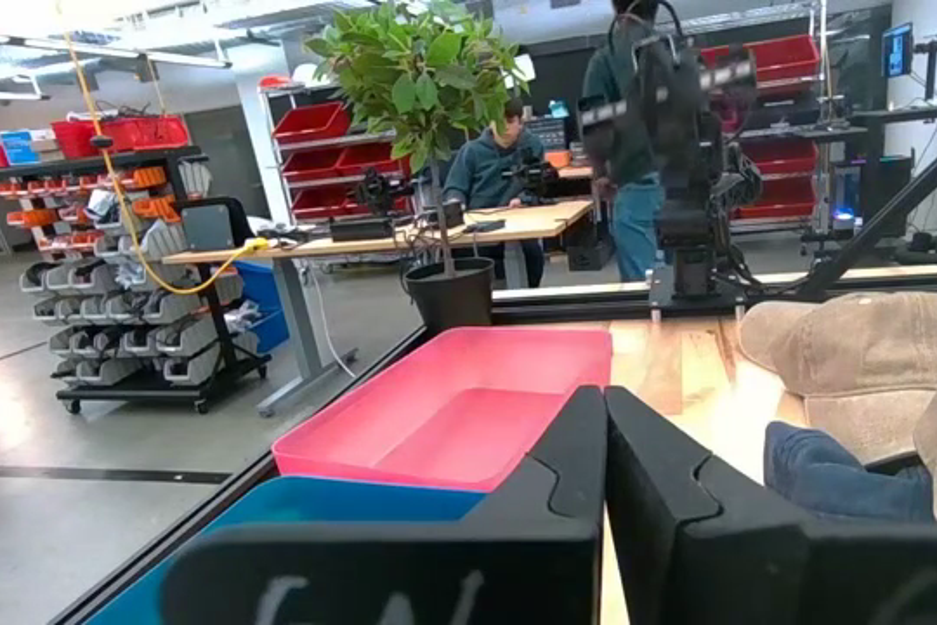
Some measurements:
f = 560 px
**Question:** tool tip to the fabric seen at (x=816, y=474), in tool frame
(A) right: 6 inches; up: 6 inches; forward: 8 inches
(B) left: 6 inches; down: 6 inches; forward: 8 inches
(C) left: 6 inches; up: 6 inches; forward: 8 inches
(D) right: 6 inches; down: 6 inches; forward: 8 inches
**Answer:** (D)

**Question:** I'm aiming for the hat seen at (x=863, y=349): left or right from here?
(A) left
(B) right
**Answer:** (B)

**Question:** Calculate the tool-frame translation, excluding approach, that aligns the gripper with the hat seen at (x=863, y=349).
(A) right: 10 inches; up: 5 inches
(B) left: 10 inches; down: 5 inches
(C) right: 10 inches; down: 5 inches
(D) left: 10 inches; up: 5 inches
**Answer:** (C)

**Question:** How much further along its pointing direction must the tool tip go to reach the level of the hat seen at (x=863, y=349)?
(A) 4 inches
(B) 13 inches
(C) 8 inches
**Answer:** (B)

